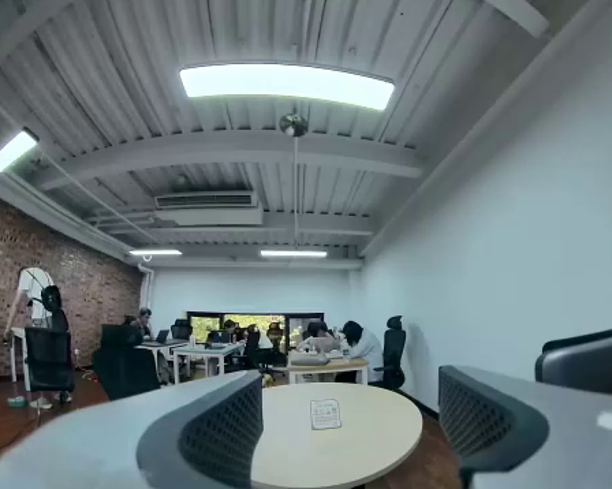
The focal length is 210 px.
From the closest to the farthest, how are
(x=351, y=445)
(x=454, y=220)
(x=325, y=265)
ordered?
(x=351, y=445), (x=454, y=220), (x=325, y=265)

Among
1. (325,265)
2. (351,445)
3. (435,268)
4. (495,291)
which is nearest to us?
(351,445)

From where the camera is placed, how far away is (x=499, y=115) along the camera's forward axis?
3.313 ft

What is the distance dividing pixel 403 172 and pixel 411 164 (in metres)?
0.119

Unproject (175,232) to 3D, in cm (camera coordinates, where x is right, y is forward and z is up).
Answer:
(-277.9, 424.1, 28.8)

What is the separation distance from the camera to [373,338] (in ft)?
6.769

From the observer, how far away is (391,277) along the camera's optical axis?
9.473 feet

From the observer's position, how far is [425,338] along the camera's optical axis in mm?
1867

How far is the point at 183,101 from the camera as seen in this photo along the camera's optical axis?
1626 millimetres

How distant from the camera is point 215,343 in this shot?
10.124ft

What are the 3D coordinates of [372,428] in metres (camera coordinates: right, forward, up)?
(0.223, 0.584, -0.701)

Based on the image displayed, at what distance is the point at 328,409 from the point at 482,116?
2.063 metres

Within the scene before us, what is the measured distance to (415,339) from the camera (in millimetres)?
2052

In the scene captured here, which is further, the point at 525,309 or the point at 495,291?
the point at 495,291

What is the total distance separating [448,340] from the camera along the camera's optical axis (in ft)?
4.899

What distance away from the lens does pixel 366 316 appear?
12.826 ft

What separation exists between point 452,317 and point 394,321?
2.920 feet

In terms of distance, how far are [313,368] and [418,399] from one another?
1.412 metres

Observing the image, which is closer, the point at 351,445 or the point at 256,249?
the point at 351,445

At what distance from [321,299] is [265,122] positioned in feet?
12.573

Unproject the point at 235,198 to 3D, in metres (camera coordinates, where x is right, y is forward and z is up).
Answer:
(-0.896, 2.646, 0.583)

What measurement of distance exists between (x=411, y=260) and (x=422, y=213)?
1.932ft
